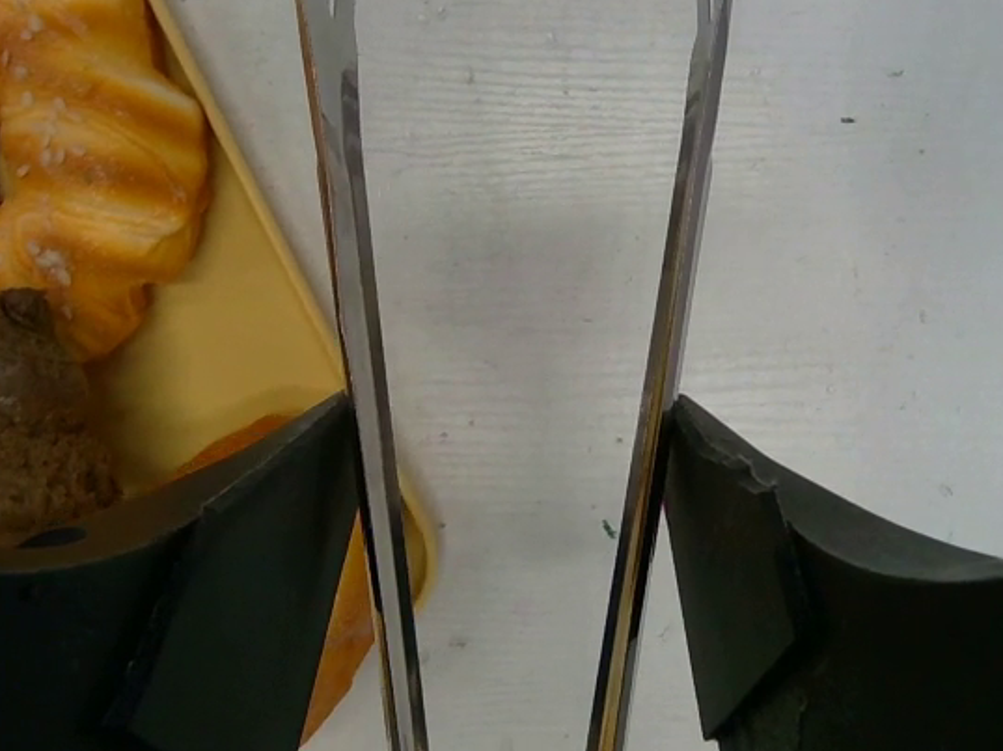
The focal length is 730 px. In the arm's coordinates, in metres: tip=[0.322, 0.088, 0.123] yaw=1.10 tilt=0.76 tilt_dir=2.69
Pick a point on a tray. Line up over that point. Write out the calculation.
Tray: pixel (179, 386)
Where the gripper would land: (531, 333)
Offset right in the picture ≈ -0.126 m
Offset up in the picture ≈ -0.020 m
Picture right, in the arm's axes = (cos(yaw), sin(yaw)) = (cos(1.10), sin(1.10)) = (0.454, 0.891)
Picture up, in the arm's axes = (-sin(yaw), cos(yaw)) = (-0.891, 0.454)
Move = offset right · picture right + offset up · picture up = -0.126 · (0.454, 0.891) + (-0.020) · (-0.891, 0.454) = (-0.039, -0.121) m
Goal = tip + move = (0.322, 0.088) + (-0.039, -0.121) = (0.283, -0.033) m
Length of the move = √((-0.039)² + (-0.121)²) = 0.127 m
Lined up already (within 0.02 m)? 0.127 ≥ 0.02, so no
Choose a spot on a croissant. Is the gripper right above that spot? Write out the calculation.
Croissant: pixel (54, 82)
Where the gripper would land: (531, 333)
Offset right in the picture ≈ -0.133 m
Offset up in the picture ≈ 0.076 m
Picture right, in the arm's axes = (cos(yaw), sin(yaw)) = (cos(1.10), sin(1.10)) = (0.454, 0.891)
Picture up, in the arm's axes = (-sin(yaw), cos(yaw)) = (-0.891, 0.454)
Move = offset right · picture right + offset up · picture up = -0.133 · (0.454, 0.891) + 0.076 · (-0.891, 0.454) = (-0.128, -0.084) m
Goal = tip + move = (0.322, 0.088) + (-0.128, -0.084) = (0.194, 0.004) m
Length of the move = √((-0.128)² + (-0.084)²) = 0.153 m
Lined up (within 0.02 m)? 0.153 ≥ 0.02, so no
